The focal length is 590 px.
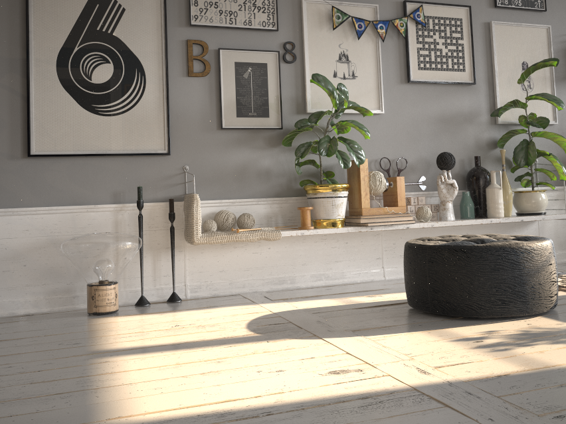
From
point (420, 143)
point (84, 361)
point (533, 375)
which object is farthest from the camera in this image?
point (420, 143)

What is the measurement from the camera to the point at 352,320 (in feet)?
9.16

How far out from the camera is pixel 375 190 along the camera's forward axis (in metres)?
3.83

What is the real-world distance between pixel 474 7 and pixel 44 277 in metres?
3.58

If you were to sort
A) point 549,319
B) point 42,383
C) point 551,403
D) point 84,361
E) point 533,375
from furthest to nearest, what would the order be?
point 549,319 > point 84,361 > point 42,383 > point 533,375 > point 551,403

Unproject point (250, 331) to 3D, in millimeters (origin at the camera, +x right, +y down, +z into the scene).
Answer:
(-145, 528, 2669)

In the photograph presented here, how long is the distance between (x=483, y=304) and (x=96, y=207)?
221cm

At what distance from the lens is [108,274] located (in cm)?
320

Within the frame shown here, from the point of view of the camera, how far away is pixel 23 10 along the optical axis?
3.38 meters

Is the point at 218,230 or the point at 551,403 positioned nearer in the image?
the point at 551,403

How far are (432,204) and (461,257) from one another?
4.98 feet

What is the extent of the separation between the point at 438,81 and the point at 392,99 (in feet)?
1.31

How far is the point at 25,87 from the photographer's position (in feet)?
11.1

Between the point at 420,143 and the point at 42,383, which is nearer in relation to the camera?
the point at 42,383

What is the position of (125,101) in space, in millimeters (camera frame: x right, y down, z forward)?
(-960, -675, 3545)

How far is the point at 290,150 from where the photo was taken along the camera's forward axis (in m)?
3.91

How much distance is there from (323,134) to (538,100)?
6.12 feet

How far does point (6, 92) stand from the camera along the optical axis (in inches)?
132

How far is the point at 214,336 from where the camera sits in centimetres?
259

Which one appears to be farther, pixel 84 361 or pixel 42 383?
pixel 84 361

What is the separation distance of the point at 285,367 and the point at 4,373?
3.32ft

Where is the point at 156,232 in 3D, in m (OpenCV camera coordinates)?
(-0.77, 0.12, 3.63)

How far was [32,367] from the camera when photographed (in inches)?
88.0
